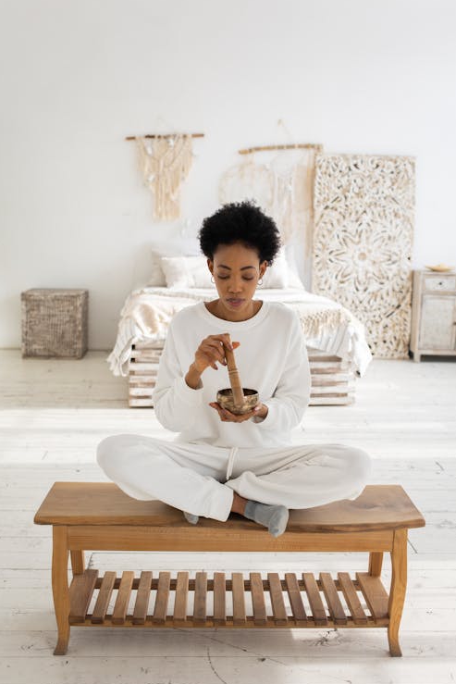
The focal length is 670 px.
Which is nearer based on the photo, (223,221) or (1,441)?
(223,221)

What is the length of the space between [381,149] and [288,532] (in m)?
4.41

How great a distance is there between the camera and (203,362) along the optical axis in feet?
5.34

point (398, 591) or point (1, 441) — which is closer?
point (398, 591)

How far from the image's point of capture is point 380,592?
1769mm

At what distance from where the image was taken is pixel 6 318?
539 centimetres

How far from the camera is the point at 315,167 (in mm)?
5314

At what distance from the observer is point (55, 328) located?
16.6ft

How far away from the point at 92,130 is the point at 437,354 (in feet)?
10.6

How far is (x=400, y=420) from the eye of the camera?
142 inches

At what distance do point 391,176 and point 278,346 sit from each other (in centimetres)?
387

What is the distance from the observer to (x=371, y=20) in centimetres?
516

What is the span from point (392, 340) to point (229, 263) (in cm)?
391

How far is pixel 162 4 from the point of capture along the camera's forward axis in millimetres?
5057

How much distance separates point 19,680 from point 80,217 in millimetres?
4255

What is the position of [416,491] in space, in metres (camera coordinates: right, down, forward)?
(0.74, 0.58, 2.62)

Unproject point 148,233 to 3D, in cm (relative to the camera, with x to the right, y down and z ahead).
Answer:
(-64, -87, 536)

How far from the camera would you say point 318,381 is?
394cm

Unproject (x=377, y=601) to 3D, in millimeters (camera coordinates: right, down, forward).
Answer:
(384, 664, 1720)

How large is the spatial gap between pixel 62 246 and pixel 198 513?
4.16m

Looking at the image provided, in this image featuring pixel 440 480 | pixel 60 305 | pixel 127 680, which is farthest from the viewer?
pixel 60 305

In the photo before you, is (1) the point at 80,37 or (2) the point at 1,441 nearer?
(2) the point at 1,441

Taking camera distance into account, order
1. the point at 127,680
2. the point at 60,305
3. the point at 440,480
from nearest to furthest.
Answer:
the point at 127,680
the point at 440,480
the point at 60,305
